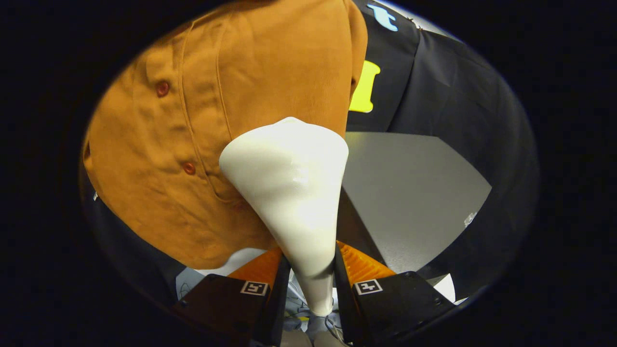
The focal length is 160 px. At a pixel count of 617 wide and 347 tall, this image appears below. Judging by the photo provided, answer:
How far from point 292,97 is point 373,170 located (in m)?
0.178

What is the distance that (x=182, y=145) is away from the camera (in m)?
0.099

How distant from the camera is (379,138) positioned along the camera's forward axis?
1.031 feet

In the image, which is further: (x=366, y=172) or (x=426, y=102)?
(x=426, y=102)

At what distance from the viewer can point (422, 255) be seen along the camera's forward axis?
143mm

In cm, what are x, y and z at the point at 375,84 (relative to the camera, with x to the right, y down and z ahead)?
(30.5, -52.8, 58.5)

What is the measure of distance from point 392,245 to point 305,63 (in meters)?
0.232

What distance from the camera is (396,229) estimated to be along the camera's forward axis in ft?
0.557

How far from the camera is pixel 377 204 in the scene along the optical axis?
0.637ft

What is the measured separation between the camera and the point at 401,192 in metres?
0.214

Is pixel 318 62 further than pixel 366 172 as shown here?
No

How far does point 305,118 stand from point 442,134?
3.258 feet

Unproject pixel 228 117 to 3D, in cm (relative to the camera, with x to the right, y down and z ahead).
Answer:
(-6.7, -5.7, 10.5)

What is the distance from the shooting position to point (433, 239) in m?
0.160

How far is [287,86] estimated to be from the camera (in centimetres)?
10.8

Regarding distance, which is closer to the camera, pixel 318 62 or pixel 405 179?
pixel 318 62

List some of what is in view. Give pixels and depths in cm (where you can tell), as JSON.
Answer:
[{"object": "white garment steamer", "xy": [294, 193]}, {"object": "orange shirt", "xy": [202, 120], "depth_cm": 9.7}]

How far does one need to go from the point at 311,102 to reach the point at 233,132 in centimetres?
7.3
